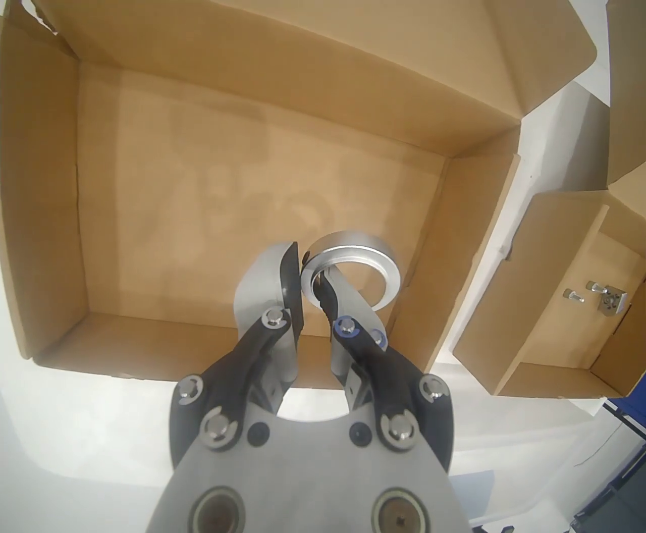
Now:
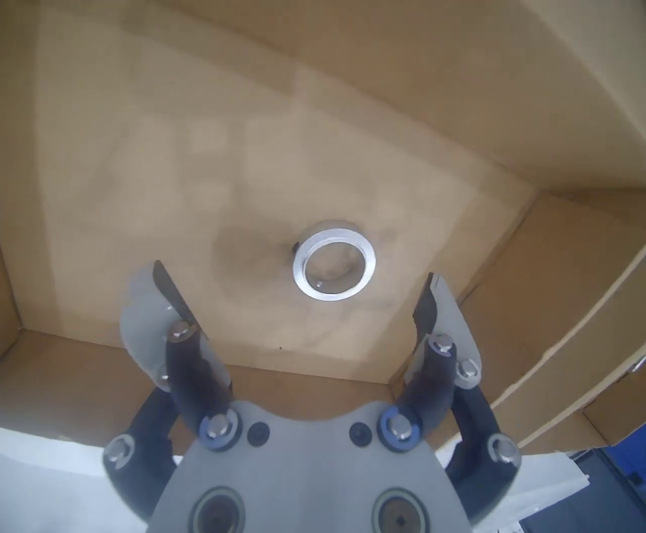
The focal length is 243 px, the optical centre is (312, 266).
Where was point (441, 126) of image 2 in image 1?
[363, 128]
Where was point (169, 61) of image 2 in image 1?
[196, 115]
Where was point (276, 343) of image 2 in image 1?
hidden
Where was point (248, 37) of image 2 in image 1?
[239, 97]
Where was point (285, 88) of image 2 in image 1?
[264, 121]
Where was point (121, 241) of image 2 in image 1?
[169, 230]
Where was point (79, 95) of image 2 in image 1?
[144, 139]
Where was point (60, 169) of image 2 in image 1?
[130, 186]
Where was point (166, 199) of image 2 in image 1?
[197, 198]
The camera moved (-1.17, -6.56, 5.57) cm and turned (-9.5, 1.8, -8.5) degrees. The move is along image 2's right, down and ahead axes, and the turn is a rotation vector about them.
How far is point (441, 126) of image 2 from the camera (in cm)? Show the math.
Same point in image 1: (363, 128)
Lens distortion: small
With the camera's turn undone = (363, 128) rotated by (9.5, -1.8, 8.5) degrees = (386, 80)
Shift in x = 386 - 441 = -55 px
Pixels from centre = 386 - 312 = 74 px
Depth = (focal length · move right - pixels from centre · move ahead) / shift = (243 · (-1.17) - 74 · 5.57) / (-55) = (-284.31 - 412.18) / (-55) = -696.49 / (-55) = 12.7 cm
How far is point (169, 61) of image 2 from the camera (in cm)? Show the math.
Same point in image 1: (196, 115)
Lens distortion: too large to triangulate
Depth ≈ 9.7 cm
